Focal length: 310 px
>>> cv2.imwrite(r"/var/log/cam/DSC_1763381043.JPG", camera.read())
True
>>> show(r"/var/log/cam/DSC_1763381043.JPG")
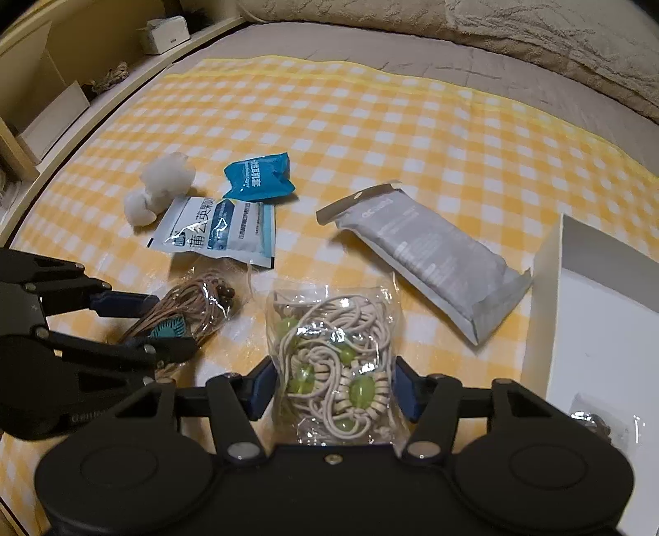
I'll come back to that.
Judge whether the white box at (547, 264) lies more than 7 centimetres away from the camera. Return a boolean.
True
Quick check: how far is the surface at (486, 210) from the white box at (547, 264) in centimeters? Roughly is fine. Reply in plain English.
The straight-line distance between the surface at (486, 210) and the white box at (547, 264) is 8 centimetres.
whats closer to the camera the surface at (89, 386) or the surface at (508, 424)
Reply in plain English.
When the surface at (89, 386) and the surface at (508, 424) are compared by distance to the camera, the closer is the surface at (508, 424).
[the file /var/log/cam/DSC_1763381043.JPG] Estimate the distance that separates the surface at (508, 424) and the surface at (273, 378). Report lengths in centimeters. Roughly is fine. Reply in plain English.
Measured in 3D, the distance from the surface at (508, 424) to the surface at (273, 378) is 9 centimetres.
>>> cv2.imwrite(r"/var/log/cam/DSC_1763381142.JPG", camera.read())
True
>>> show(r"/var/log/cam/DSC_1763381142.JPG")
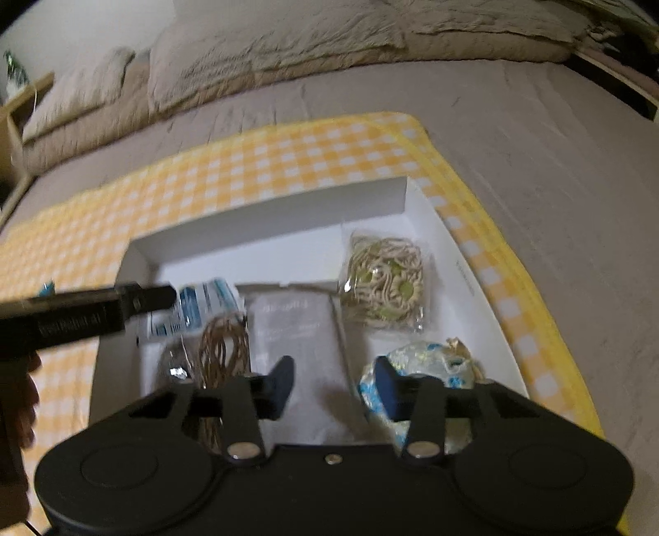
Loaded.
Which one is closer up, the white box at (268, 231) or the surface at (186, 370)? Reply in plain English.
For the white box at (268, 231) versus the surface at (186, 370), closer to the camera is the surface at (186, 370).
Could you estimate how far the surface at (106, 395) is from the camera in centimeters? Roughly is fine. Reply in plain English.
The camera's distance to the surface at (106, 395) comes out to 20 centimetres.
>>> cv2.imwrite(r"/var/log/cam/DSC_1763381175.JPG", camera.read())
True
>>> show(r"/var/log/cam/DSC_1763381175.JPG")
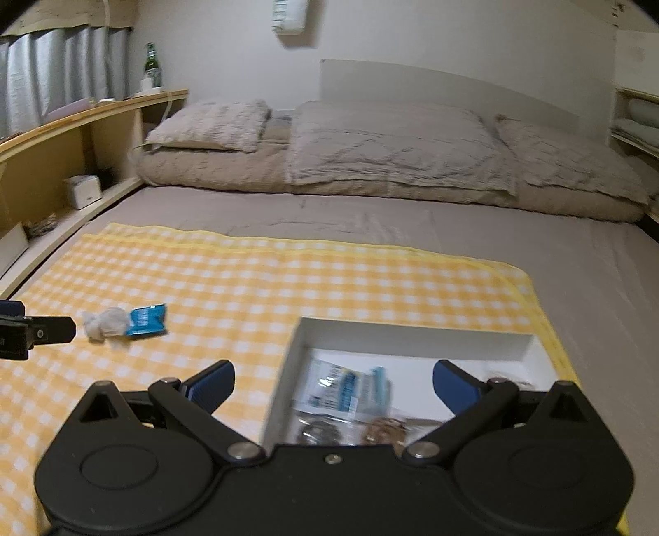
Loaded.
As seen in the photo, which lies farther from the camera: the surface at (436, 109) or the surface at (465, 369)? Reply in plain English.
For the surface at (436, 109) versus the surface at (465, 369), the deeper object is the surface at (436, 109).
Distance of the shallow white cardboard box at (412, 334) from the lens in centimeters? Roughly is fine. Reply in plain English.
The shallow white cardboard box at (412, 334) sits 36 centimetres from the camera.
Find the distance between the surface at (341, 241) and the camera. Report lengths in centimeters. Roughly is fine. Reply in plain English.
The range from the camera to the surface at (341, 241) is 61 centimetres.
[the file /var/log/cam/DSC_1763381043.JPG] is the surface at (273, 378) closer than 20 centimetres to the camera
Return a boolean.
True
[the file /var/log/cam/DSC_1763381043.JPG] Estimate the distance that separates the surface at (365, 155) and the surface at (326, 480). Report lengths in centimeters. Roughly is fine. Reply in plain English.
Between the surface at (365, 155) and the surface at (326, 480), the distance is 28 centimetres.
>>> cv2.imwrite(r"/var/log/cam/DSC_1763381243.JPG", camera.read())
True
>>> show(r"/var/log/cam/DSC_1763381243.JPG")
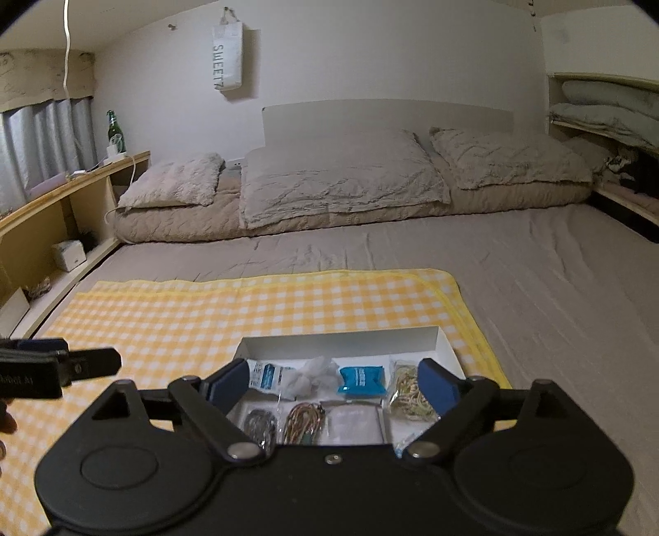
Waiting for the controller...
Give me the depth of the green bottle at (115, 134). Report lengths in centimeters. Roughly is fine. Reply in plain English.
Along the camera's viewing axis, the green bottle at (115, 134) is 99 centimetres out.
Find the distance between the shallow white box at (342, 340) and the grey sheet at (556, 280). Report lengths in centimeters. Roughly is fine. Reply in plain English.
The segment joining the shallow white box at (342, 340) and the grey sheet at (556, 280) has a length of 54 centimetres.
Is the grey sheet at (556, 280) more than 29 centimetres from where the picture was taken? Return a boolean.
True
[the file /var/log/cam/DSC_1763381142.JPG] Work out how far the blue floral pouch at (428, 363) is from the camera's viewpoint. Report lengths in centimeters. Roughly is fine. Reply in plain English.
The camera's distance to the blue floral pouch at (428, 363) comes out to 18 centimetres.
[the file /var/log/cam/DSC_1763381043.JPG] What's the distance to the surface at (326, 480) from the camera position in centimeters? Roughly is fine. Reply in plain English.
In camera coordinates, the surface at (326, 480) has a depth of 5 centimetres.
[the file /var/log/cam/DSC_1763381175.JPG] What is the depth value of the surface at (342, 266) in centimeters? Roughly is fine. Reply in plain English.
The surface at (342, 266) appears at a camera distance of 54 centimetres.
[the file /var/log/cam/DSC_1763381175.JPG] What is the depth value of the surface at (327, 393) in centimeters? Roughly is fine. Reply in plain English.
The depth of the surface at (327, 393) is 31 centimetres.
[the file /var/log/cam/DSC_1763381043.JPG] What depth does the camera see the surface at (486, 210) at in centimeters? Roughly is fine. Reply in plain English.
The distance between the lens and the surface at (486, 210) is 23 centimetres.
